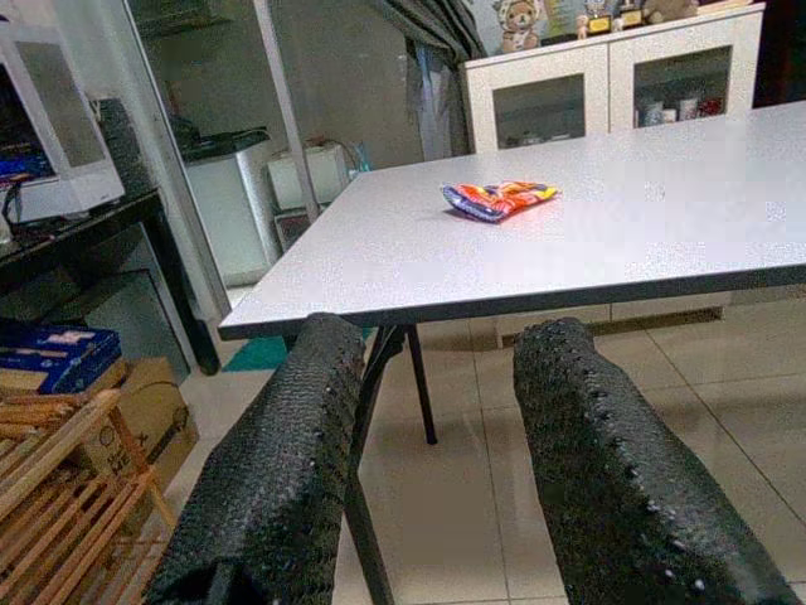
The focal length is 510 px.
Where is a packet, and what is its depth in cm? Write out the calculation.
Position in the image: (496, 197)
Opposite edges: (449, 204), (551, 199)
Span in the image = √((551 − 449)² + (204 − 199)²) = 102 px
Real span ≈ 13.0 cm
Distance = focal length × real span / span in the image = 510 × 13.0 / 102 = 65.0 cm
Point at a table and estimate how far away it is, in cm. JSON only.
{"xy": [655, 216], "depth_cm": 53.6}
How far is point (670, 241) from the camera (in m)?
0.470
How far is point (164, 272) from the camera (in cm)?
156.4
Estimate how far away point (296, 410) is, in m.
0.069
